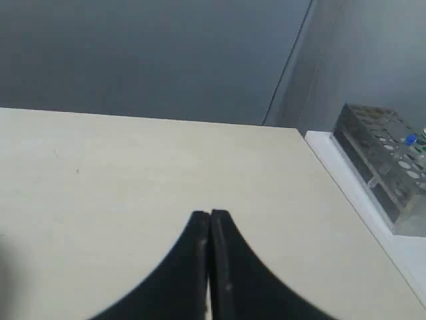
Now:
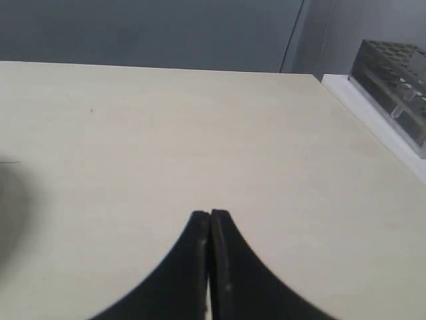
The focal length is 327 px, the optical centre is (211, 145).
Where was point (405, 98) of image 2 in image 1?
[380, 170]
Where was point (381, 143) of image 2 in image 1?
[356, 215]
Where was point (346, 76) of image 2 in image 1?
[328, 134]
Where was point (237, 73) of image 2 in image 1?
[224, 126]
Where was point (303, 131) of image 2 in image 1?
[283, 198]
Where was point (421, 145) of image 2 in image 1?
[393, 222]
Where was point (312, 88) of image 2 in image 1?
[295, 146]
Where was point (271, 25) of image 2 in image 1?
[259, 75]
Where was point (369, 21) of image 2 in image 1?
[352, 80]
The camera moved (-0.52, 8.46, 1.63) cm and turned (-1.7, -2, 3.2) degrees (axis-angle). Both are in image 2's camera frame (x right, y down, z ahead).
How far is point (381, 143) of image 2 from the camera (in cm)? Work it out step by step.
Match in image 1: (356, 215)
Lens distortion: small
Without the rotation = (356, 215) rotated by (1.7, 2, -3.2) degrees = (372, 197)
Disparity in y = 197 − 143 = 54 px
Pixels from centre = 197 − 145 = 52 px
Depth = (focal length × move down − pixels from centre × move ahead) ÷ disparity = (327 × 8.46 − 52 × 1.63) ÷ 54 = (2766.42 − 84.76) ÷ 54 = 2681.66 ÷ 54 = 49.7 cm
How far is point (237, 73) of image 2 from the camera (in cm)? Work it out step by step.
Match in image 1: (224, 126)
Lens distortion: small
Without the rotation = (224, 126) rotated by (1.7, 2, -3.2) degrees = (234, 115)
Disparity in y = 115 − 73 = 42 px
Pixels from centre = 115 − 145 = -30 px
Depth = (focal length × move down − pixels from centre × move ahead) ÷ disparity = (327 × 8.46 − (-30) × 1.63) ÷ 42 = (2766.42 − (-48.9)) ÷ 42 = 2815.32 ÷ 42 = 67.0 cm
